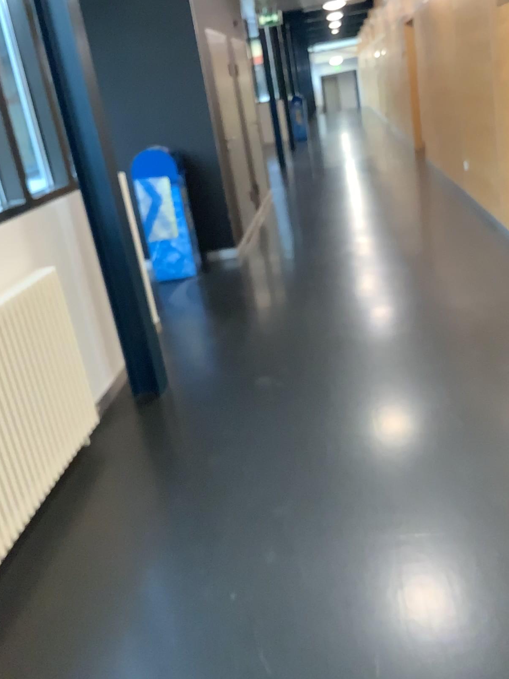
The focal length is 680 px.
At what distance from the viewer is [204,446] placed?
299 centimetres

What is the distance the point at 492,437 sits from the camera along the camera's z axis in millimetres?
2631

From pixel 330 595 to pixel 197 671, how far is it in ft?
1.40

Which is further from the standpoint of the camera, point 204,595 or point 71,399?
point 71,399

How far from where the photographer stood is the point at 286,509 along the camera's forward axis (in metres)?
2.43

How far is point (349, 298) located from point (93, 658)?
305 cm

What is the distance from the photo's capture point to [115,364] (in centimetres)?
366

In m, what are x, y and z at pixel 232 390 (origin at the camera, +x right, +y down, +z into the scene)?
(-0.11, 0.26, 3.51)

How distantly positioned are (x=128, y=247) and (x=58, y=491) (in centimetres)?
122

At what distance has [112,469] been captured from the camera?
9.63 feet

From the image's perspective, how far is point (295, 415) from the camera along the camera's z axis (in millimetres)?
3118

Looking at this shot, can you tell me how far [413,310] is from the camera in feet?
13.5

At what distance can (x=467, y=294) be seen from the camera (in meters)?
4.23

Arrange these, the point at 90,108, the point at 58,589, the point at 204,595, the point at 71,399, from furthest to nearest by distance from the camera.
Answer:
the point at 90,108 > the point at 71,399 > the point at 58,589 > the point at 204,595

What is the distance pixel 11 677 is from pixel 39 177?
7.63 feet

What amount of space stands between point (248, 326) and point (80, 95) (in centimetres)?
179

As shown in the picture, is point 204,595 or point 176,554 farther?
point 176,554

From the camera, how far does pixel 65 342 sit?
9.56ft

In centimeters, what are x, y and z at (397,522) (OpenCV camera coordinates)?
(47, 60, 226)

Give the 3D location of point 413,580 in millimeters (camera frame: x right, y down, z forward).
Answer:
(462, 698, 2003)

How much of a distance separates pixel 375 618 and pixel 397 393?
138cm

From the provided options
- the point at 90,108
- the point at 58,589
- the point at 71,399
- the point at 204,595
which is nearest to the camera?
the point at 204,595

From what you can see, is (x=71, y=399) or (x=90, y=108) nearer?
(x=71, y=399)
